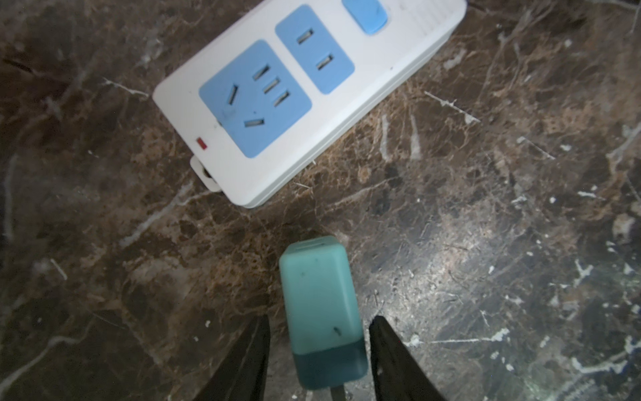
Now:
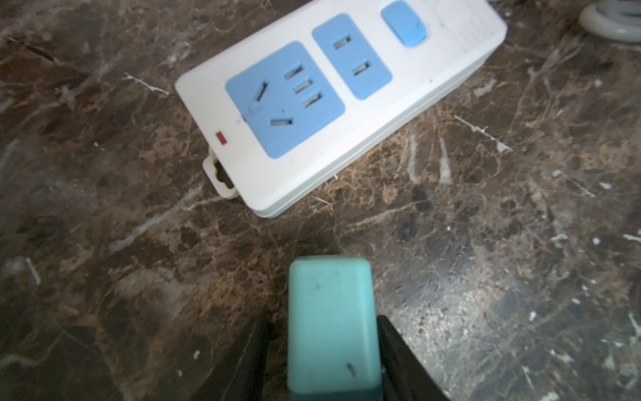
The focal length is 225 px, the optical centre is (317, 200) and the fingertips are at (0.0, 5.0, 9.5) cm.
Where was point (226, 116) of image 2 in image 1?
[203, 123]
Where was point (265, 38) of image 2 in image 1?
[231, 39]
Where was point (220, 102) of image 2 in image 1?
[195, 110]
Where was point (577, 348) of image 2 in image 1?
[527, 292]
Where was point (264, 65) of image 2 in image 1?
[233, 68]
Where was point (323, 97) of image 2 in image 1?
[290, 95]
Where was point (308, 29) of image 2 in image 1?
[272, 25]
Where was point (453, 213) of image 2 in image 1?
[423, 186]
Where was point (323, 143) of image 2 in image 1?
[294, 139]
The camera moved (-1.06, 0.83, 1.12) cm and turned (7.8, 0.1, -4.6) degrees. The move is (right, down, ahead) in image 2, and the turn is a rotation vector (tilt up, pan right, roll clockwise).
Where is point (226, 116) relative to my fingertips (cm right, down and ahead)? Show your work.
Match in image 1: (203, 123)
Lens distortion: small
Corrected for the turn = (203, 123) rotated by (-7.8, -0.1, 4.6) degrees = (212, 147)
Disparity in y = 147 − 116 = 31 px
Pixels from centre = 147 − 200 = -53 px
Depth = (focal length × move down − pixels from centre × move ahead) / disparity = (225 × 0.83 − (-53) × 1.12) / 31 = (186.75 − (-59.36)) / 31 = 246.11 / 31 = 7.9 cm
Right of the camera ≈ -3.2 cm
Down from the camera ≈ -2.8 cm
From the fingertips = (right, down, depth) − fingertips = (-3.2, -2.8, 7.9) − (0.0, 5.0, 9.5) = (-3.2, -7.8, -1.6) cm
Would the fingertips close on that exact spot? no
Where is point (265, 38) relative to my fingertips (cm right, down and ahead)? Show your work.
Match in image 1: (231, 39)
Lens distortion: small
Corrected for the turn = (231, 39) rotated by (-7.8, -0.1, 4.6) degrees = (249, 76)
Disparity in y = 76 − 38 = 38 px
Pixels from centre = 76 − 200 = -124 px
Depth = (focal length × move down − pixels from centre × move ahead) / disparity = (225 × 0.83 − (-124) × 1.12) / 38 = (186.75 − (-138.88)) / 38 = 325.63 / 38 = 8.6 cm
Right of the camera ≈ -2.0 cm
Down from the camera ≈ -5.8 cm
From the fingertips = (right, down, depth) − fingertips = (-2.0, -5.8, 8.6) − (0.0, 5.0, 9.5) = (-2.0, -10.8, -0.9) cm
Would the fingertips close on that exact spot? no
